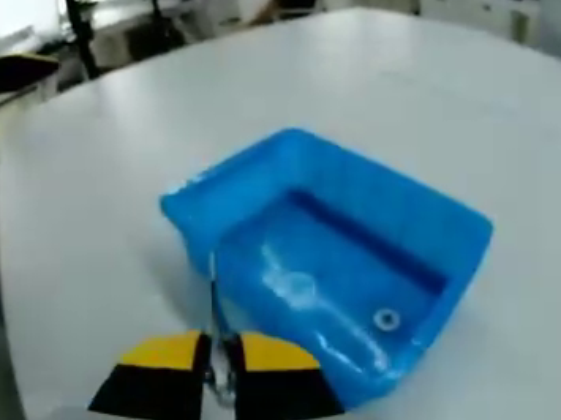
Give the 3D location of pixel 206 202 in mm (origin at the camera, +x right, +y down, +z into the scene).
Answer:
(-50, -4, 221)

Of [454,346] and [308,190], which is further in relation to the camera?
[308,190]

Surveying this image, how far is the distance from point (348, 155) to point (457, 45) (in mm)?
653

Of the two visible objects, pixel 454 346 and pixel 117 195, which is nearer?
pixel 454 346

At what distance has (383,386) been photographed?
0.366ft

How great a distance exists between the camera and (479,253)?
6.08 inches

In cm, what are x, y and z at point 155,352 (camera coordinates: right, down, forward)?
(-3.2, 4.1, 8.2)

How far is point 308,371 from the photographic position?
0.081 m

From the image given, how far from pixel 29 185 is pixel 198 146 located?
0.209 m

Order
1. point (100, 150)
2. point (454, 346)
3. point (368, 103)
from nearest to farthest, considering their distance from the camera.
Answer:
point (454, 346), point (100, 150), point (368, 103)

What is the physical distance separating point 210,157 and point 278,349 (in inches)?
10.47

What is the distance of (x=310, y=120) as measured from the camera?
14.84 inches

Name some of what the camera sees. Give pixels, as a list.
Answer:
- tweezers [212, 296]

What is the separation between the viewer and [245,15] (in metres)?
3.490

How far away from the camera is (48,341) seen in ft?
0.558

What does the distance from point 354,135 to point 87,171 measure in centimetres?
29.7

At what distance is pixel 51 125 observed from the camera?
43.7cm

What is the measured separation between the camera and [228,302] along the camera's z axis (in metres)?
0.202
